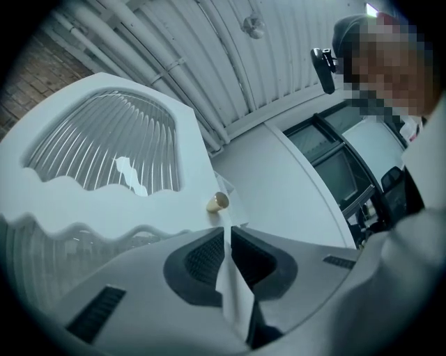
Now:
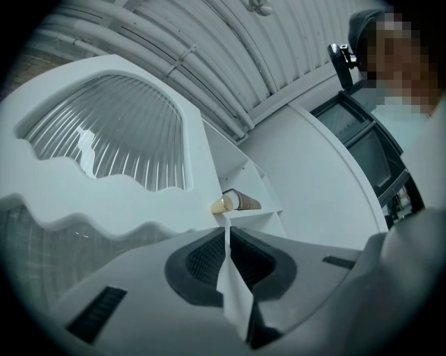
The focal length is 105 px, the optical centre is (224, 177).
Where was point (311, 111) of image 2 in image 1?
[284, 131]
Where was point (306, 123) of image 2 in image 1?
[278, 141]
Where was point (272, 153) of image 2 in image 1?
[244, 167]
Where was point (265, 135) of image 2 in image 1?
[239, 150]
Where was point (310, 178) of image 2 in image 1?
[276, 193]
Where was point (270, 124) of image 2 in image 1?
[245, 140]
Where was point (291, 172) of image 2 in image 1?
[260, 186]
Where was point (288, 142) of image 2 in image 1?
[260, 158]
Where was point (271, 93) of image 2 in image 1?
[250, 111]
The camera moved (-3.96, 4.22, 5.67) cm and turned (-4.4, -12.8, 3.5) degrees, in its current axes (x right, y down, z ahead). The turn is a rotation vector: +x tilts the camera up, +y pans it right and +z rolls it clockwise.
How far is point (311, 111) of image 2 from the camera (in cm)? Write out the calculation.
Match in image 1: (284, 131)
Lens distortion: too large to triangulate
Depth by eye ~ 120.7 cm
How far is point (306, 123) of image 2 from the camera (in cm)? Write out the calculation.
Match in image 1: (278, 141)
Lens distortion: too large to triangulate
Depth by eye ~ 96.7 cm
